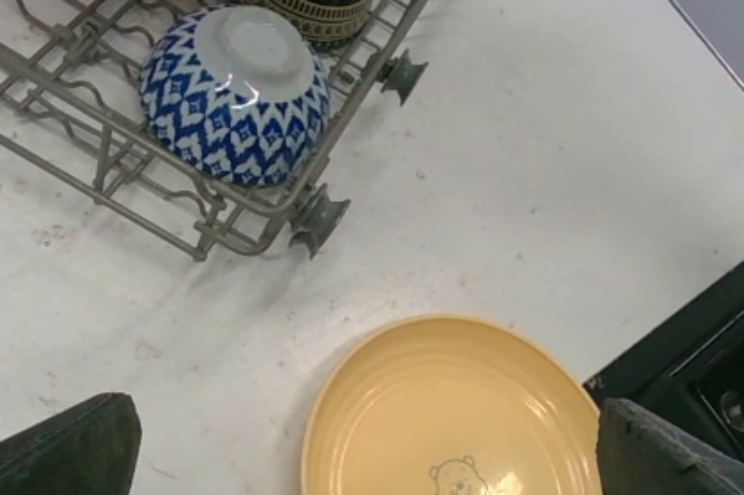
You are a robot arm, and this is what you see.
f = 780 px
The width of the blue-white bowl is 0.103 m.
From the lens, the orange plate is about 0.431 m away.
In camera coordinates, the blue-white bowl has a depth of 0.422 m.
